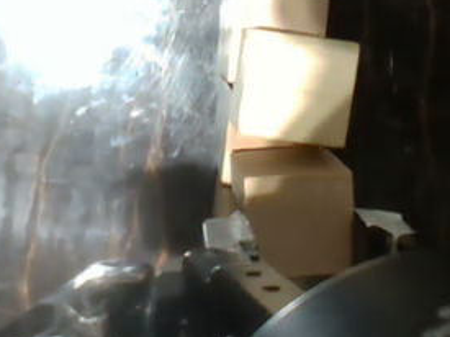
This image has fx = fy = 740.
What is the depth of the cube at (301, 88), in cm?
19.8
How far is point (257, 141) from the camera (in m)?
0.21
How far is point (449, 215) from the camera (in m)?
0.27
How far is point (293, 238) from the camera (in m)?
0.18
